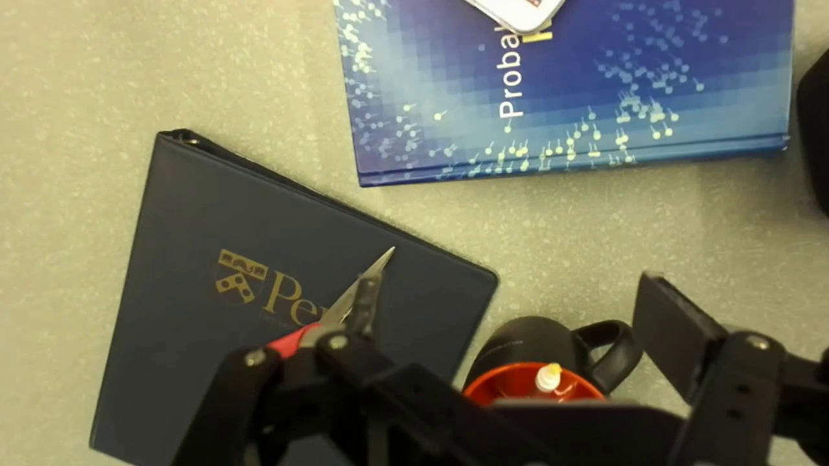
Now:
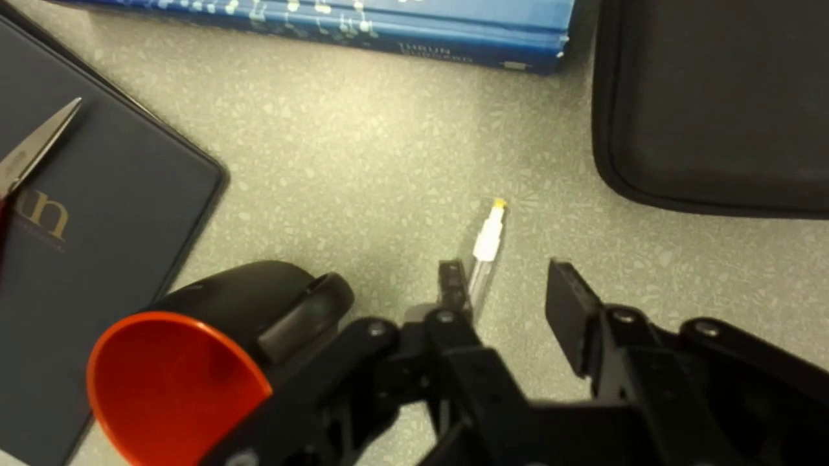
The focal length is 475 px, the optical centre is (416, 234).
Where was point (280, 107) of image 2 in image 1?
[536, 220]
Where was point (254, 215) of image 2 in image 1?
[522, 304]
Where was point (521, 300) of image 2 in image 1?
[763, 327]
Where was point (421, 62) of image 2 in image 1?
[648, 166]
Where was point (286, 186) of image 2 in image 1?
[547, 276]
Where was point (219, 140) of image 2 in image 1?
[489, 254]
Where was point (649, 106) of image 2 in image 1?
out of view
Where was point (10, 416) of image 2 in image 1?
out of view
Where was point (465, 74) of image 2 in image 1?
[685, 168]
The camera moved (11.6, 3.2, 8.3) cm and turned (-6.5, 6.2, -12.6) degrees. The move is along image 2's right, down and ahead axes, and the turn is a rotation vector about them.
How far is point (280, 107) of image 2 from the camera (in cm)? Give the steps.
Match in image 1: (536, 220)
Lens distortion: small
Corrected for the turn = (536, 220) rotated by (6.5, -6.2, 12.6) degrees = (490, 188)
Shift in x = 490 - 280 = 210 px
Pixels from centre = 490 - 416 = 74 px
Depth = (focal length * move right - pixels from centre * move ahead) / shift = (475 * 11.6 - 74 * 8.3) / 210 = (5510 - 614.2) / 210 = 4895.8 / 210 = 23.3 cm
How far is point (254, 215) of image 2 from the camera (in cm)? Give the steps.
Match in image 1: (522, 304)
Lens distortion: small
Corrected for the turn = (522, 304) rotated by (6.5, -6.2, 12.6) degrees = (457, 265)
Shift in x = 457 - 254 = 203 px
Pixels from centre = 457 - 416 = 41 px
Depth = (focal length * move right - pixels from centre * move ahead) / shift = (475 * 11.6 - 41 * 8.3) / 203 = (5510 - 340.3) / 203 = 5169.7 / 203 = 25.5 cm
